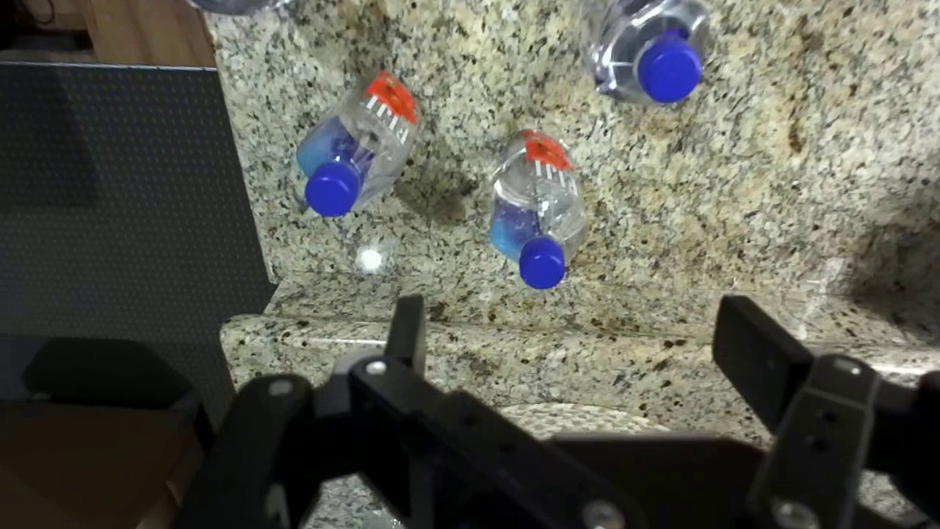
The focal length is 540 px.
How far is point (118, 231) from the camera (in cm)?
160.7
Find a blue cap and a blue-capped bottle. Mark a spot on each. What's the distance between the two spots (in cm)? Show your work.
Blue cap: at (543, 254), depth ≈ 35.0 cm
Blue-capped bottle: at (354, 151), depth ≈ 35.1 cm
Difference in the image plane ≈ 14.0 cm
Depth difference = 35.1 - 35.0 = 0.1 cm
Total distance = sqrt(difference in the image plane^2 + depth difference^2) = sqrt(14.0^2 + 0.1^2) = 14.0 cm
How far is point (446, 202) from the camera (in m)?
0.53
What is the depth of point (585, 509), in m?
0.07
